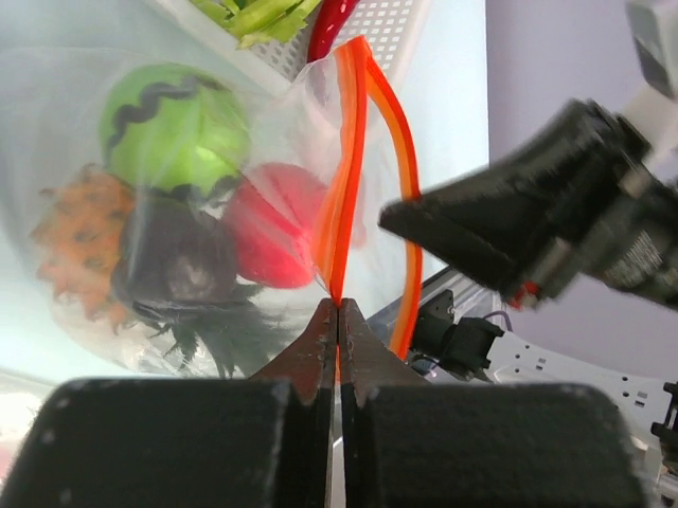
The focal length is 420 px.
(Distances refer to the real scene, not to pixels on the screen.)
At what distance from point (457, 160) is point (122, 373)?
57.5 centimetres

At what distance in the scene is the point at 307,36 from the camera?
43.4cm

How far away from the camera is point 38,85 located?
0.299 meters

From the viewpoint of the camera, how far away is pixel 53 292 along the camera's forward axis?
1.031 ft

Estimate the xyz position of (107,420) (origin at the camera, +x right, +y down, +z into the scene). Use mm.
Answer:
(-18, 13, 31)

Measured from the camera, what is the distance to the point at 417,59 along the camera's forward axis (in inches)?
22.49

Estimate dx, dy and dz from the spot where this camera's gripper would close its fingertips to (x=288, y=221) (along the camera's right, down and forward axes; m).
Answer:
(-0.031, -0.038, 0.109)

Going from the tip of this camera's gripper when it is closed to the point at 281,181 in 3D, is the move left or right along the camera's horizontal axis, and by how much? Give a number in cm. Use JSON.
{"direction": "left", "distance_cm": 3.7}

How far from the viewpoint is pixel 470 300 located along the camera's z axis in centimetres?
80.4

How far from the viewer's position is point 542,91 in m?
0.699

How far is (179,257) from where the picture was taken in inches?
10.86

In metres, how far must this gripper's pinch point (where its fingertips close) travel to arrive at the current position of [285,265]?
0.119

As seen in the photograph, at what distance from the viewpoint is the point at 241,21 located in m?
0.299

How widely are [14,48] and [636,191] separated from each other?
1.301ft

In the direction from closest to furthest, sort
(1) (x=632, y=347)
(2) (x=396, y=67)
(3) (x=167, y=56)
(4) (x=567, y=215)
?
(4) (x=567, y=215) < (3) (x=167, y=56) < (2) (x=396, y=67) < (1) (x=632, y=347)

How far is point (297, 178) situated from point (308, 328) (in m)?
0.170

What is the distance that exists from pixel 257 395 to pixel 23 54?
37.4 centimetres

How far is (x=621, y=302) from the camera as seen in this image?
74.5 cm

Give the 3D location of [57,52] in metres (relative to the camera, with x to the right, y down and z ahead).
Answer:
(-0.212, -0.151, 0.303)

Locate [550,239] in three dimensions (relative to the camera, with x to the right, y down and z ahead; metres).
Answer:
(0.102, -0.007, 0.200)

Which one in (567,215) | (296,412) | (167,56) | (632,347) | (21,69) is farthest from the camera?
(632,347)

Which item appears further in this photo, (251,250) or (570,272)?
(251,250)

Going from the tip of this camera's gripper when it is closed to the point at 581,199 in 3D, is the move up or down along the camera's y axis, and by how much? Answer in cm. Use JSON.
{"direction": "up", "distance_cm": 4.4}

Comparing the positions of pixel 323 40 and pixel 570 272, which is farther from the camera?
pixel 323 40

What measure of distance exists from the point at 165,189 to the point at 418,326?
0.485 metres

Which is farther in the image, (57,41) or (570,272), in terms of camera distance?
(57,41)

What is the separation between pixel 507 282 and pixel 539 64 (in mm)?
631
